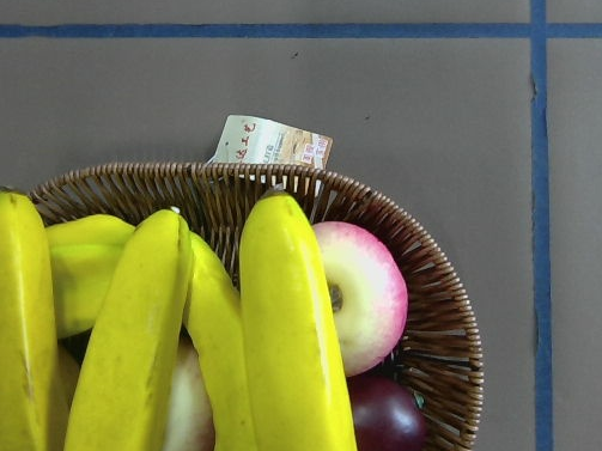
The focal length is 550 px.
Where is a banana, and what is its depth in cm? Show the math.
Position in the image: (295, 369)
Edges: (245, 341), (334, 326)
Size in pixels = sqrt((334 - 245)**2 + (341 - 326)**2) = 90 px
Physical size ~ 3.9 cm
Distance from the camera = focal length * physical size / size in pixels = 550 * 3.9 / 90 = 23.8 cm
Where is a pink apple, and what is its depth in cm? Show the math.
Position in the image: (369, 291)
Edges: (352, 224), (382, 359)
Size in pixels = sqrt((382 - 352)**2 + (359 - 224)**2) = 138 px
Physical size ~ 7.1 cm
Distance from the camera = focal length * physical size / size in pixels = 550 * 7.1 / 138 = 28.3 cm
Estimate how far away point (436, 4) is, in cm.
37.1
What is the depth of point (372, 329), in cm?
27.2
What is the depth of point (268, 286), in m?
0.240
